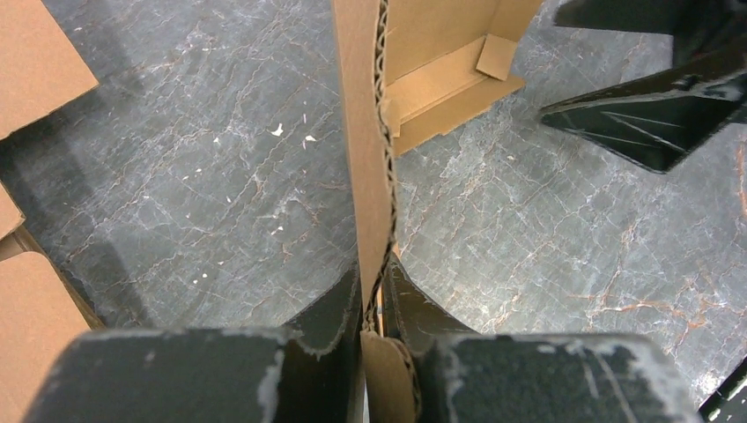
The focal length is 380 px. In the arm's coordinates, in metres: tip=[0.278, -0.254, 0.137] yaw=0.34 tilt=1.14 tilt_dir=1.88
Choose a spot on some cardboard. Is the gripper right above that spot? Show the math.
Cardboard: at (45, 74)
Spot straight below the gripper: (364, 284)
Offset right in the picture ~ -0.196 m
Offset up in the picture ~ 0.119 m
Picture right, in the arm's axes = (cos(yaw), sin(yaw)) = (cos(0.34), sin(0.34)) = (0.943, 0.333)
Picture up, in the arm's axes = (-sin(yaw), cos(yaw)) = (-0.333, 0.943)
Move = offset right * picture right + offset up * picture up = -0.196 * (0.943, 0.333) + 0.119 * (-0.333, 0.943) = (-0.224, 0.047) m
Goal = tip + move = (0.278, -0.254) + (-0.224, 0.047) = (0.054, -0.207) m
Distance to move = sqrt((-0.224)**2 + 0.047**2) = 0.229 m
Lined up (within 0.02 m)? 0.229 >= 0.02, so no
